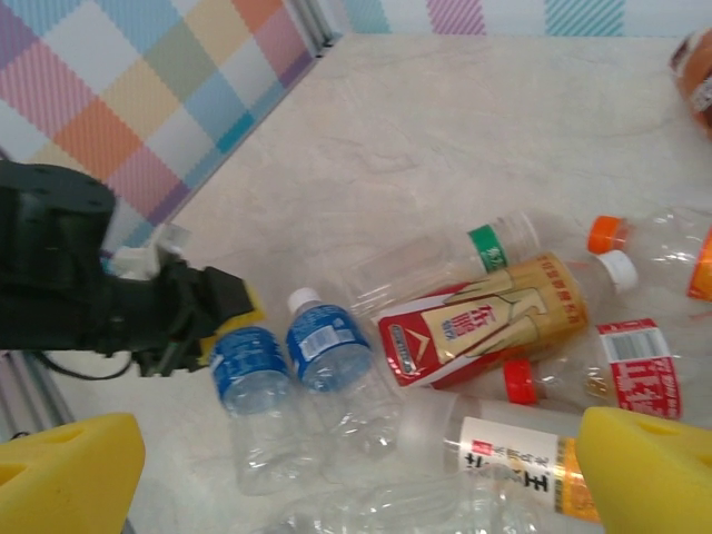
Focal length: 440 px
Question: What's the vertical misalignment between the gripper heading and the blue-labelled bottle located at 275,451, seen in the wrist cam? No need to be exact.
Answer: 0.22 meters down

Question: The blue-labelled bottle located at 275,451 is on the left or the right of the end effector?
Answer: Left

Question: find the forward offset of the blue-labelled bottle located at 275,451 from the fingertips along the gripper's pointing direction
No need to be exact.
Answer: 0.18 meters

